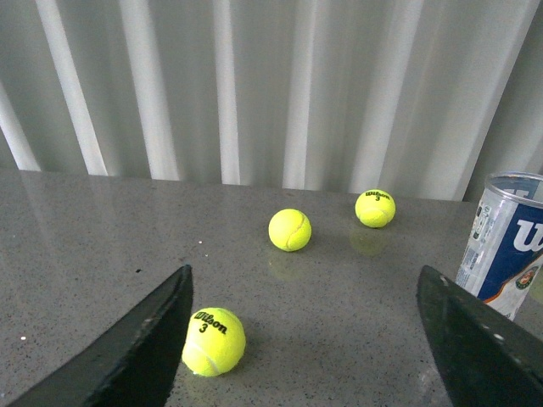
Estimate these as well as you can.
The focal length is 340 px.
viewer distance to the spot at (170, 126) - 65.5 cm
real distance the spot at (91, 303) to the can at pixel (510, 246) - 47.1 cm
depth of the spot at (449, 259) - 53.8 cm
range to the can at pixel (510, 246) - 30.8 cm
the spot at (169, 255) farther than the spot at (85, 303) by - 8.8 cm
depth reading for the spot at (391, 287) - 47.6 cm
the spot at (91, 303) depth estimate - 42.7 cm
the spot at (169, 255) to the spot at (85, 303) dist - 12.9 cm
